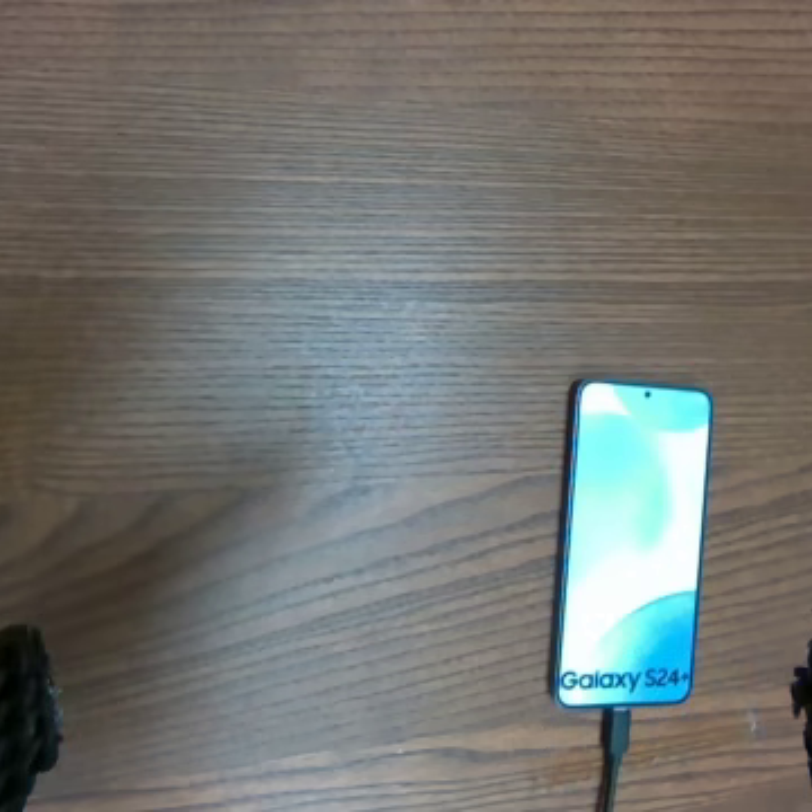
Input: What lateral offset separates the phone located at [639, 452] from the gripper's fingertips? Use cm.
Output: From here, 11.2 centimetres right.
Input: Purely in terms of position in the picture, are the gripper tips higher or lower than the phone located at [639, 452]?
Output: In the picture, the gripper tips appear lower than the phone located at [639, 452].
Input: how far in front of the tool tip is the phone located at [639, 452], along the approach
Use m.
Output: Roughly 0.239 metres.
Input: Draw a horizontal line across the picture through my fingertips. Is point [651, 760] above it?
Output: No.
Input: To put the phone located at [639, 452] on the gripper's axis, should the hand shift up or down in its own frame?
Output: Shift down.
